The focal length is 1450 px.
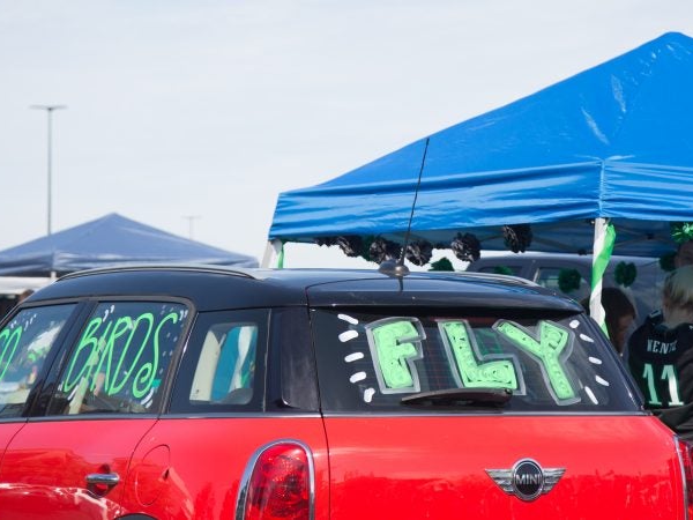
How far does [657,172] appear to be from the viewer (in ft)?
27.3

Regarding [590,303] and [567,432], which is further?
[590,303]

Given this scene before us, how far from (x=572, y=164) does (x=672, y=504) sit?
4.26 meters

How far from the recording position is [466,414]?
425cm

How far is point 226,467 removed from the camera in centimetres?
407

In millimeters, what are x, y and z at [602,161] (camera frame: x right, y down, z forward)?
(1460, -564, 8305)

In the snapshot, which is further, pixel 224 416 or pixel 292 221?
pixel 292 221

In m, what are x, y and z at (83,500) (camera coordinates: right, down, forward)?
(-0.86, 0.78, 4.73)

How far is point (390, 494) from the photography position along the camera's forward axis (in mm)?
4044

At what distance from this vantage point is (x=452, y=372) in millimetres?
4404

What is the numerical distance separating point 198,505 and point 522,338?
1185 mm

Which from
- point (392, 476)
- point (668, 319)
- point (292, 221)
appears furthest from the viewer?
point (292, 221)

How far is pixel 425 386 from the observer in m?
4.32

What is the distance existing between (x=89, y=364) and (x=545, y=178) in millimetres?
4171

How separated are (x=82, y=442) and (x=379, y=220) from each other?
17.0 ft

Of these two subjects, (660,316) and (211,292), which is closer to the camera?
(211,292)

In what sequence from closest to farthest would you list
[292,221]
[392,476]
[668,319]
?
[392,476] < [668,319] < [292,221]

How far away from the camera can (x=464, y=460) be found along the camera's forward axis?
4.13 metres

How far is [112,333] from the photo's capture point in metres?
5.11

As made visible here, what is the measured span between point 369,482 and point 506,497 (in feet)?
1.35

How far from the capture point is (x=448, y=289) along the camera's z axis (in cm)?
462

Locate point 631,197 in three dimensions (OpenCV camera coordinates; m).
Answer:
(1.61, -0.36, 8.21)

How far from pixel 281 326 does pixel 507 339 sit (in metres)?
0.76
